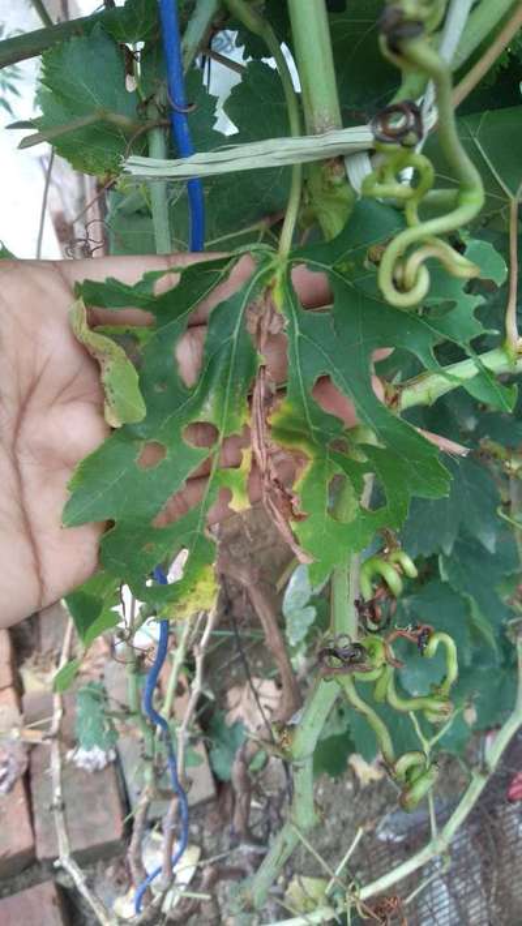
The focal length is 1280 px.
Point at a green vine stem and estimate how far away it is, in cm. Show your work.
Location: (311, 731)
Edges: (260, 907), (350, 488)
Size in pixels = sqrt((350 - 260)**2 + (907 - 488)**2) = 429 px
Actual size ~ 16.1 cm
Depth = focal length * actual size / size in pixels = 1280 * 16.1 / 429 = 48.0 cm
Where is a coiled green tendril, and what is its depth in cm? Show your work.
Location: (385, 677)
Edges: (380, 554), (411, 807)
Size in pixels = sqrt((411 - 380)**2 + (807 - 554)**2) = 255 px
Actual size ~ 9.1 cm
Depth = focal length * actual size / size in pixels = 1280 * 9.1 / 255 = 45.7 cm
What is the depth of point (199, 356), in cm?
43.5
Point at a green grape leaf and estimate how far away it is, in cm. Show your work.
Location: (287, 418)
Edges: (68, 523), (491, 261)
Size in pixels = sqrt((491 - 68)**2 + (523 - 261)**2) = 498 px
Actual size ~ 16.1 cm
Depth = focal length * actual size / size in pixels = 1280 * 16.1 / 498 = 41.4 cm
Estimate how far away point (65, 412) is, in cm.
46.9
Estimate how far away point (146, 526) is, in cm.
42.5
